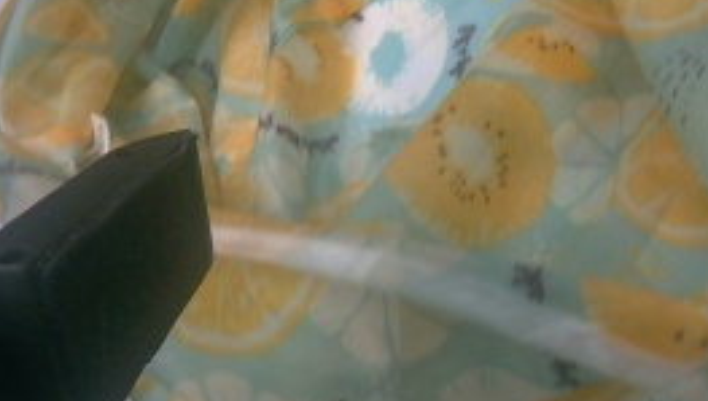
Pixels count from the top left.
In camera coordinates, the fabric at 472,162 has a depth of 15 centimeters.
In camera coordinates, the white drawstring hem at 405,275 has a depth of 11 centimeters.
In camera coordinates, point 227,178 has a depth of 21 centimeters.
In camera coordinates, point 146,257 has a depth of 8 centimeters.
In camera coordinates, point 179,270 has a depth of 9 centimeters.
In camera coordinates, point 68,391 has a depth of 7 centimeters.
